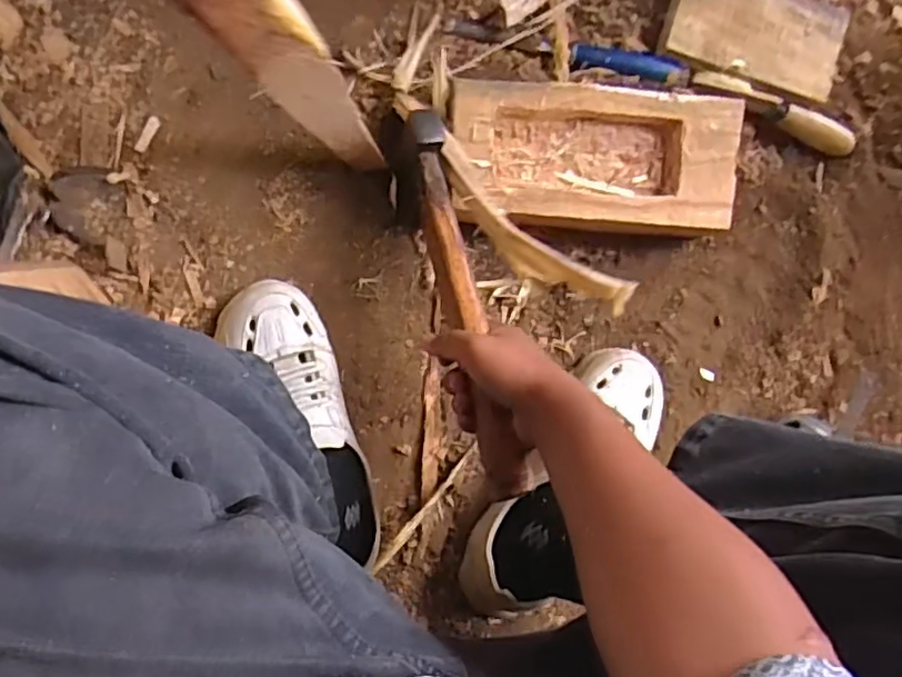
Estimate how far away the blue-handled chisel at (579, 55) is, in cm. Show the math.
Edges: (446, 32), (687, 74)
Physical span ≈ 23.2 cm
Apparent span = √((687 - 446)² + (74 - 32)²) = 245 px
Focal length ≈ 660 px
Depth = focal length × physical span / apparent span = 660 × 23.2 / 245 = 62.5 cm
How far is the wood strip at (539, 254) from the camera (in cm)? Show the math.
Edges: (440, 151), (627, 303)
Physical span ≈ 19.1 cm
Apparent span = √((627 - 440)² + (303 - 151)²) = 241 px
Depth = focal length × physical span / apparent span = 660 × 19.1 / 241 = 52.3 cm
